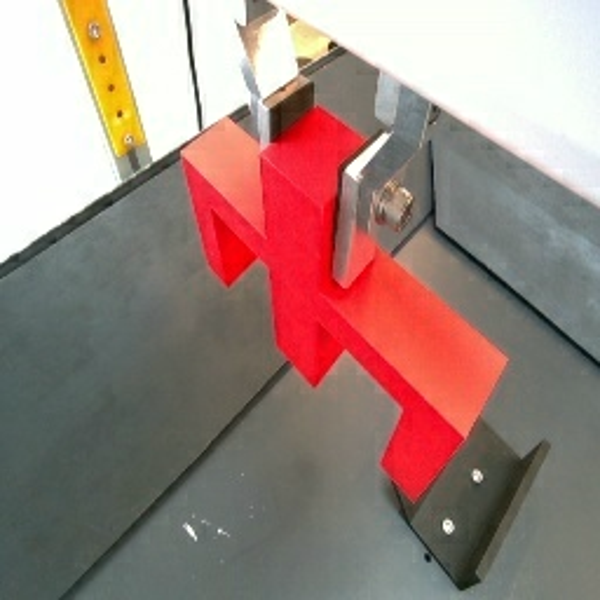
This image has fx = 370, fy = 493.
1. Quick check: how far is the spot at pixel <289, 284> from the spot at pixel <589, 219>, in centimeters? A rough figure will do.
42 centimeters
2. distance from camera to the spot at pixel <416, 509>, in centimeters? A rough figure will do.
34 centimeters
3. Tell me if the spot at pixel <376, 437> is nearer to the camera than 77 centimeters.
yes
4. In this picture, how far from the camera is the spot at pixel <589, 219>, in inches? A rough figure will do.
16 inches
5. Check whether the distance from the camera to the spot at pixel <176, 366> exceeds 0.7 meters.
no
